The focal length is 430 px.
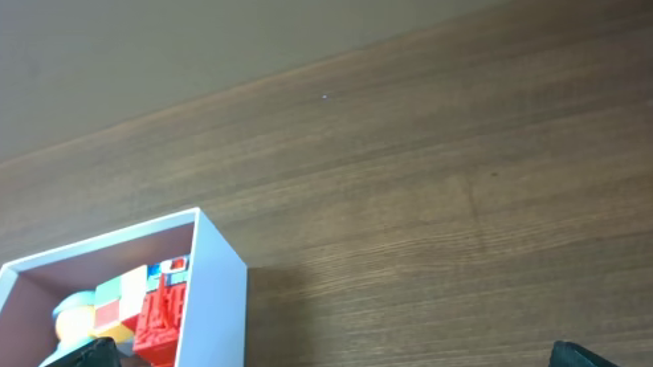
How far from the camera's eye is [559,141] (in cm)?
39.8

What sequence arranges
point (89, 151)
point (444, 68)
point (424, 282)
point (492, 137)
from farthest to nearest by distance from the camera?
point (89, 151) → point (444, 68) → point (492, 137) → point (424, 282)

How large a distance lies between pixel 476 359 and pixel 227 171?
0.350 meters

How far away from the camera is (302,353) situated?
13.04 inches

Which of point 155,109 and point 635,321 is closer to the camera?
point 635,321

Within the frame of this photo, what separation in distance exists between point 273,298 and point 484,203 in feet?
0.668

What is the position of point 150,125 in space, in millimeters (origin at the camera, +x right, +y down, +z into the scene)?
(-265, -87, 659)

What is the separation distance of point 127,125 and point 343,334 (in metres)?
0.520

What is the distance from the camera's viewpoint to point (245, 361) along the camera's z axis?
1.118ft

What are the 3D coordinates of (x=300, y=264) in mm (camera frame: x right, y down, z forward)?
(-24, 74, 391)

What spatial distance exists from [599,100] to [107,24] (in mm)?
601

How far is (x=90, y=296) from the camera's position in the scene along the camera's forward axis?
382mm

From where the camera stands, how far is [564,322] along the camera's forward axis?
28.7cm

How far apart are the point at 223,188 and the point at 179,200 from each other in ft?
0.188

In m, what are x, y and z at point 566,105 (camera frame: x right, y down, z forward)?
(0.241, -0.078, 0.426)

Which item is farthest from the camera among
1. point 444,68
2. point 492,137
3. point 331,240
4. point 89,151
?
point 89,151

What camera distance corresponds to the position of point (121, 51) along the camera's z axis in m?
0.615

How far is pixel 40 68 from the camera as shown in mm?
628

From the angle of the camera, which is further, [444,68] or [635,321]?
[444,68]

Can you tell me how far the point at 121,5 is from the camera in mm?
571

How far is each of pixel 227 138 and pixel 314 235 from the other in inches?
8.88

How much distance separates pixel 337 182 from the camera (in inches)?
17.77
